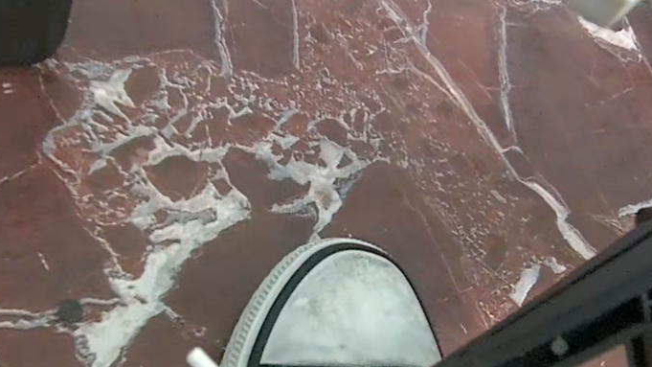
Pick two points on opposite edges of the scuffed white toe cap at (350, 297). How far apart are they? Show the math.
Real size ≈ 4.2 cm
Edges: (349, 365), (352, 249)
Size in the image = √((352 - 349)² + (365 - 249)²) = 116 px
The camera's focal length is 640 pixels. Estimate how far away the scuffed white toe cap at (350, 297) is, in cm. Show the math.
Distance = focal length · real size / size in the image = 640 · 4.2 / 116 = 23.2 cm
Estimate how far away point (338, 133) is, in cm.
32.1
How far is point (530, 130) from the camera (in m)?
0.396
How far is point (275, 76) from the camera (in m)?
0.320
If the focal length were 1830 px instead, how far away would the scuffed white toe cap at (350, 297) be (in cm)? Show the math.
Distance = focal length · real size / size in the image = 1830 · 4.2 / 116 = 66.3 cm
